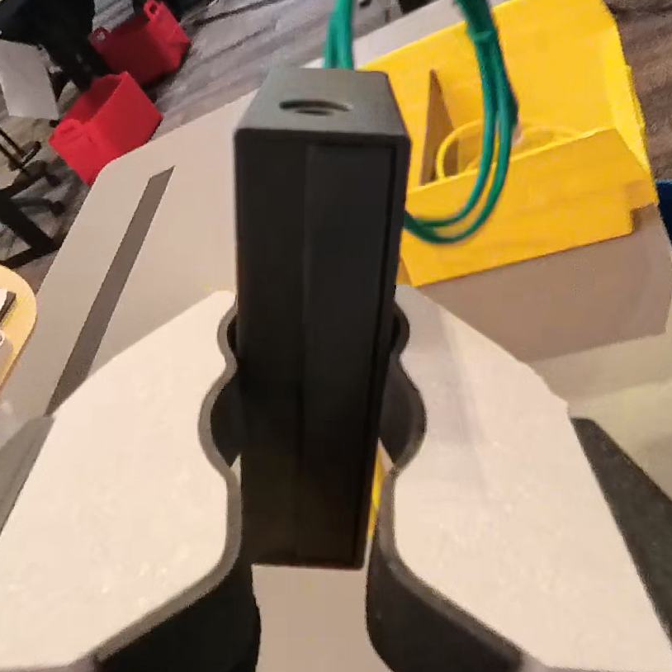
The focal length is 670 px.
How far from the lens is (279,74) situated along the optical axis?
115 millimetres

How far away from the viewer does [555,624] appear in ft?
0.218

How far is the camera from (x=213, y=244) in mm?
764

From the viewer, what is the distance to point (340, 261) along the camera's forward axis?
0.318 ft

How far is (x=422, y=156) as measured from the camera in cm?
62.2

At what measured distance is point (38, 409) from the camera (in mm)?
724

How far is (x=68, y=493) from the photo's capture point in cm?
7.9

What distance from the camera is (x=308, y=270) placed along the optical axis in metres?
0.098
